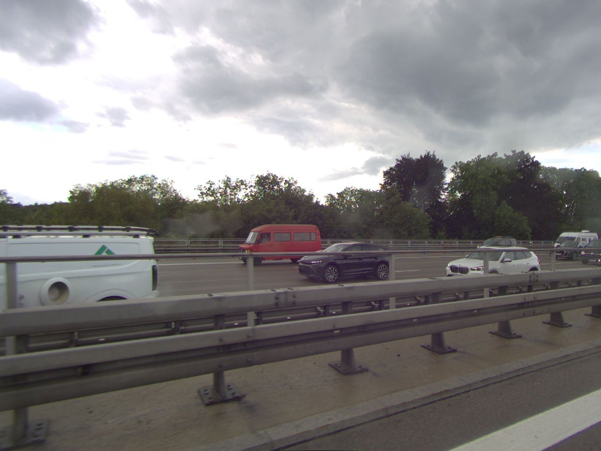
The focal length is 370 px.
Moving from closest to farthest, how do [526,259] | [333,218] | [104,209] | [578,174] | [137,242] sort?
[137,242], [526,259], [104,209], [333,218], [578,174]

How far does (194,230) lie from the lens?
4165 centimetres

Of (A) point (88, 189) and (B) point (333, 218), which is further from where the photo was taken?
(B) point (333, 218)

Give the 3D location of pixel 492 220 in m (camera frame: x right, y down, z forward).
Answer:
(31.09, -0.84, 58.25)

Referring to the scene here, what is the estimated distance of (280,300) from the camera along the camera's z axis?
339 centimetres

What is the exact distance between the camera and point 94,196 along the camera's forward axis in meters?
40.9

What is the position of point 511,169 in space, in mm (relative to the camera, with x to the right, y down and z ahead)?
(36853, -9395, 62769)

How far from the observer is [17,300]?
22.9ft

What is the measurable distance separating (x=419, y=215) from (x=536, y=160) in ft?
103

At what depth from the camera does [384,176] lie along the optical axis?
76.6 metres

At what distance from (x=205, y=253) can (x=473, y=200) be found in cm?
6207

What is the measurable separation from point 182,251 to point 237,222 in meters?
38.0

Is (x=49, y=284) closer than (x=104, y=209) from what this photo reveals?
Yes

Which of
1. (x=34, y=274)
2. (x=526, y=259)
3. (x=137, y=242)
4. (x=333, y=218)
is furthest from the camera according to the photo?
(x=333, y=218)

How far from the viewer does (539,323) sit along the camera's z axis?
5.49m

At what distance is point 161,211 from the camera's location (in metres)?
51.4

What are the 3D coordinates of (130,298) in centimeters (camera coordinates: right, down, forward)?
(-360, 150, 804)

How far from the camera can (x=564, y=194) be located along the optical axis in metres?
70.4

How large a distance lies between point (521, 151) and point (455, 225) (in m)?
17.0

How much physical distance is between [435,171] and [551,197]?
2118 cm

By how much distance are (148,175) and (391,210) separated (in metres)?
45.8

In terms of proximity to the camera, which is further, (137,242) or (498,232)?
(498,232)

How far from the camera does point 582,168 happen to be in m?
74.4
